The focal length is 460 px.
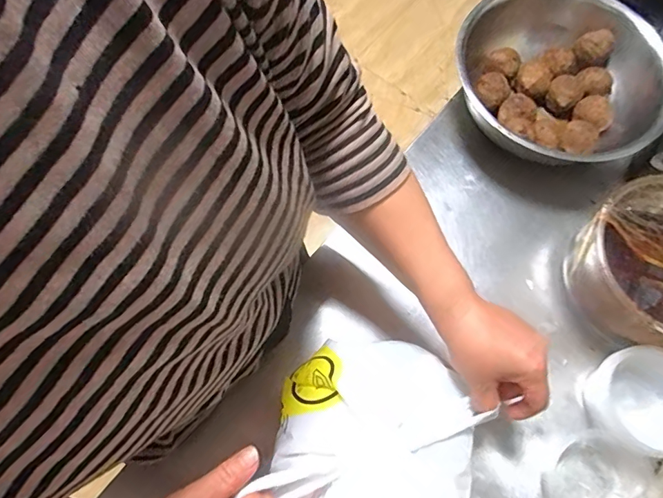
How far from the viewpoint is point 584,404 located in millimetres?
498

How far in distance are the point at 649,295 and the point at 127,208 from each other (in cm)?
56.1

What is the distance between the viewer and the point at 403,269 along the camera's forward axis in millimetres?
397

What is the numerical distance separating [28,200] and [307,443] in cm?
30.2

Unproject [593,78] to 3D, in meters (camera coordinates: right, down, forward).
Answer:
(0.348, -0.226, 0.631)

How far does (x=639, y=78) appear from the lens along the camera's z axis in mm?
610

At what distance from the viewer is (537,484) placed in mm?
486

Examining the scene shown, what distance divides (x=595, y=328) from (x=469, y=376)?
0.226 m

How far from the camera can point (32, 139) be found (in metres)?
0.157

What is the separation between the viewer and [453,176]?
0.610m

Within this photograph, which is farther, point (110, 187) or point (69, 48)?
point (110, 187)

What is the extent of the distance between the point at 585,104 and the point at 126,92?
610 mm

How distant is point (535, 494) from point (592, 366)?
15.2 cm

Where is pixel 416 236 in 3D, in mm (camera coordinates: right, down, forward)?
(70, -10, 387)

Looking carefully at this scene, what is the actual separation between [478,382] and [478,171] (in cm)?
32.4

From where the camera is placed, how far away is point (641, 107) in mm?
596

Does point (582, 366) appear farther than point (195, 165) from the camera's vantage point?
Yes

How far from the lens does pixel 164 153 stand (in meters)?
0.198

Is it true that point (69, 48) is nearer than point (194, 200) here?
Yes

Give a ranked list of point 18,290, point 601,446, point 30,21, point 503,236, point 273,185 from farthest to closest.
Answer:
1. point 503,236
2. point 601,446
3. point 273,185
4. point 18,290
5. point 30,21

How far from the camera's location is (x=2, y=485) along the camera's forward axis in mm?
207

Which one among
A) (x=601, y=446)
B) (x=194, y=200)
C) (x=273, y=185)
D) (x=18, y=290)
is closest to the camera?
(x=18, y=290)

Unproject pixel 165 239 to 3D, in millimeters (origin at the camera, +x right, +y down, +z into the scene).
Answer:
(-77, -4, 211)
